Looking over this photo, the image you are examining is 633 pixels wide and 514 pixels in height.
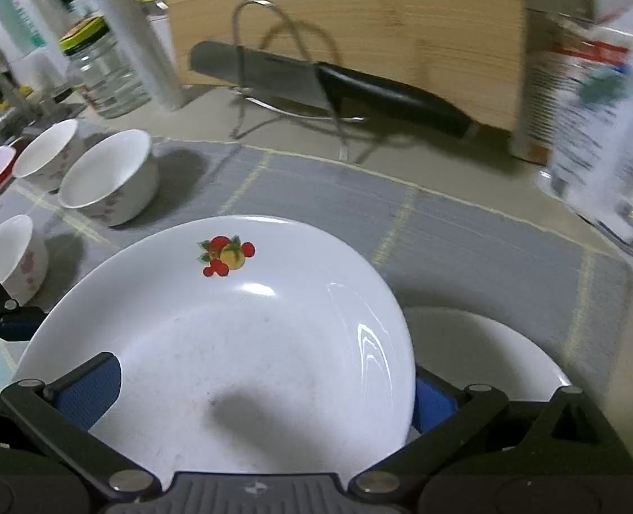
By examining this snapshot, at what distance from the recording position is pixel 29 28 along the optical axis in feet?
2.217

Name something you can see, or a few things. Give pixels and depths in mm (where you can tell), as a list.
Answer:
- glass jar [104, 69]
- cleaver [326, 83]: 309 mm

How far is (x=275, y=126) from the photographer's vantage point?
418 mm

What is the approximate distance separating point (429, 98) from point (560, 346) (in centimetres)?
18.2

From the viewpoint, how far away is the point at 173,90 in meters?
0.485

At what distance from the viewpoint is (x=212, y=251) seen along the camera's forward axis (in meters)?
0.182

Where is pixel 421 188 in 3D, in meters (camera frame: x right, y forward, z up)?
(0.083, 0.317, 0.053)

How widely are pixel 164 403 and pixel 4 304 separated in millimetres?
109

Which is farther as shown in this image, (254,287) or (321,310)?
(254,287)

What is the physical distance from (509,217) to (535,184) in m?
0.045

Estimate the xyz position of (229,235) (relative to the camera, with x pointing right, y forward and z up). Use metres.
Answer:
(-0.038, 0.180, 0.009)

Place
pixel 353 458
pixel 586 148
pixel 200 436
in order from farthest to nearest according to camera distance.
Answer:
pixel 586 148 > pixel 200 436 > pixel 353 458

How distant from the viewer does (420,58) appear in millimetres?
272

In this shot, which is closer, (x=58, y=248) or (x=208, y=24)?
(x=208, y=24)

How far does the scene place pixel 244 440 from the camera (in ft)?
0.457

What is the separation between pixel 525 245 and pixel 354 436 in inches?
8.03

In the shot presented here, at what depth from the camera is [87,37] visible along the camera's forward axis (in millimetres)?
452

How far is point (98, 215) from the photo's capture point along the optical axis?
347mm
